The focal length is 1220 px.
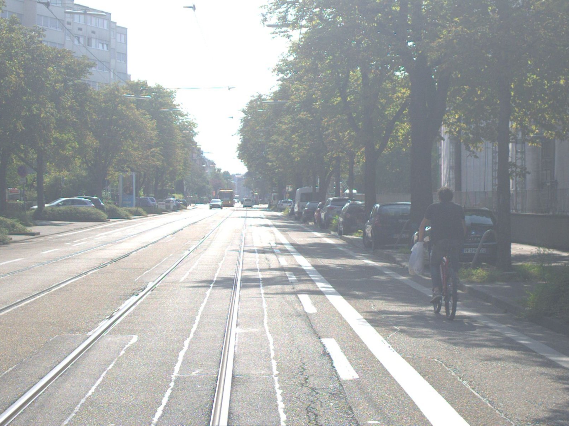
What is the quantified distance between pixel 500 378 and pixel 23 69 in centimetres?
3424

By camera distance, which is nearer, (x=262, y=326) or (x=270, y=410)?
(x=270, y=410)

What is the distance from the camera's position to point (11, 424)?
809cm

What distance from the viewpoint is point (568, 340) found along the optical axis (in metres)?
14.0

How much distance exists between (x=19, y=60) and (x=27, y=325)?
94.3ft

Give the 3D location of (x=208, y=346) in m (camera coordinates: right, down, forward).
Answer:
(-0.78, 1.36, 12.46)

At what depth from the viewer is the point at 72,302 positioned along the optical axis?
17.4 m

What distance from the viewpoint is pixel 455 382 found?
1016 cm

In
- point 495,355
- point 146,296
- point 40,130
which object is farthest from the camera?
point 40,130

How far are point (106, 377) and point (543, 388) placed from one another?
11.9 feet

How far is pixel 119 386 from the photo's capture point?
9.68 metres

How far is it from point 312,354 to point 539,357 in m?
2.34

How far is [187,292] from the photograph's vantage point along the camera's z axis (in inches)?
765

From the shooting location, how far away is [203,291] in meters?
19.5

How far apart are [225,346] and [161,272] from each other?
39.0 ft

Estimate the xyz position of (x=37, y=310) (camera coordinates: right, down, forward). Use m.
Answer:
(-3.25, 1.28, 16.08)

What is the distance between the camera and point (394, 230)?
38089mm

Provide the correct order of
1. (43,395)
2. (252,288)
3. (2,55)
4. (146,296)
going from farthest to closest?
(2,55)
(252,288)
(146,296)
(43,395)

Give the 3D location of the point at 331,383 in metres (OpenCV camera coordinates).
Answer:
(0.38, 1.38, 9.87)

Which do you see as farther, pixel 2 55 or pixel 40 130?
pixel 40 130

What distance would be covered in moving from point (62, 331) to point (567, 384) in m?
5.84

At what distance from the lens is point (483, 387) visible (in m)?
10.1

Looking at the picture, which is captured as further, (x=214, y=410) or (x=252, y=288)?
(x=252, y=288)
